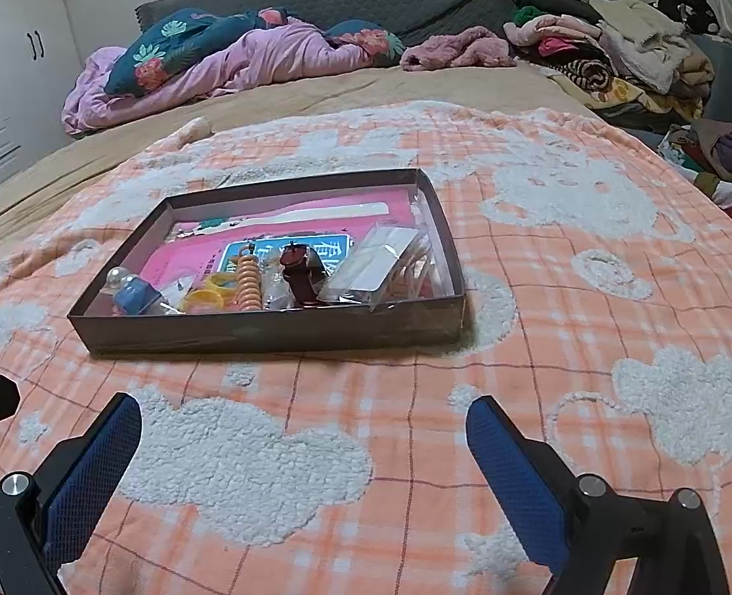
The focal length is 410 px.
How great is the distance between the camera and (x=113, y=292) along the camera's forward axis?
0.301 m

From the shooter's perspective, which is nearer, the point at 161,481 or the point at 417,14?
the point at 161,481

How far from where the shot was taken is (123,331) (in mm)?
264

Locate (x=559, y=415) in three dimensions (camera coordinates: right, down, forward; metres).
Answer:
(0.116, 0.068, 0.211)

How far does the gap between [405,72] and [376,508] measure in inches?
54.74

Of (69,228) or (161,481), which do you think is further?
(69,228)

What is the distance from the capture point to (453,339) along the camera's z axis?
27.0 cm

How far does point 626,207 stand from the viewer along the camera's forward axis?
0.392 meters

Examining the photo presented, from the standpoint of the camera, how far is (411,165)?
1.741ft

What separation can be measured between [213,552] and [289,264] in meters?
0.175

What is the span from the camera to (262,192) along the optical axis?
0.438 meters

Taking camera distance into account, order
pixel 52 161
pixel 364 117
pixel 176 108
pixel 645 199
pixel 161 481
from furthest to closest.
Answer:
pixel 176 108, pixel 52 161, pixel 364 117, pixel 645 199, pixel 161 481

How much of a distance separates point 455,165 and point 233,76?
125.9cm

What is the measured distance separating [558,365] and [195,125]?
2.799 feet

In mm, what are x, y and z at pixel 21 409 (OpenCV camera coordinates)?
(-277, 97, 232)

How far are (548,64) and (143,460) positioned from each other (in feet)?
5.850

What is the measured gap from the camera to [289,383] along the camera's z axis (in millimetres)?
256

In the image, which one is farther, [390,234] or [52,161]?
[52,161]

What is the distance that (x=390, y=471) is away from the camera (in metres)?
0.204

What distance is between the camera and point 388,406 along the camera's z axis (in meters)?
0.238

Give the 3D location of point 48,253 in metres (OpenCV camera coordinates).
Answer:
(-0.423, -0.058, 0.416)

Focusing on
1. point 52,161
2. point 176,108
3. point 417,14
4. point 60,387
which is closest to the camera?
point 60,387
